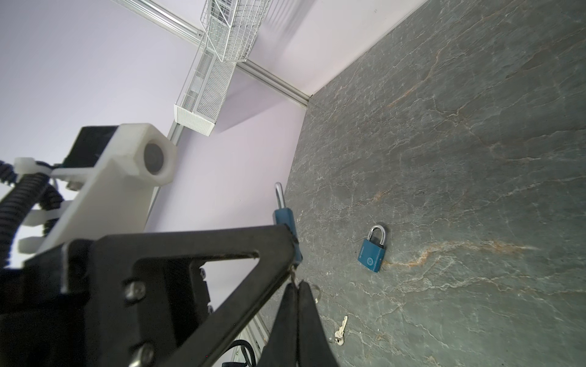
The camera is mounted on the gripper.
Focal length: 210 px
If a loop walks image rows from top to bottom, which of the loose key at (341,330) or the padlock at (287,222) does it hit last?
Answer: the loose key
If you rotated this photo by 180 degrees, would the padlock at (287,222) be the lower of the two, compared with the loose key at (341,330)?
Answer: yes
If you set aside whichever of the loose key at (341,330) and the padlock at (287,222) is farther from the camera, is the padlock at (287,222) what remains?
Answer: yes
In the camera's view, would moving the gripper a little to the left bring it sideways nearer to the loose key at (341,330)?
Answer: no
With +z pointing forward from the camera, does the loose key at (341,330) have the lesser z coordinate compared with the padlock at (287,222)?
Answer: no
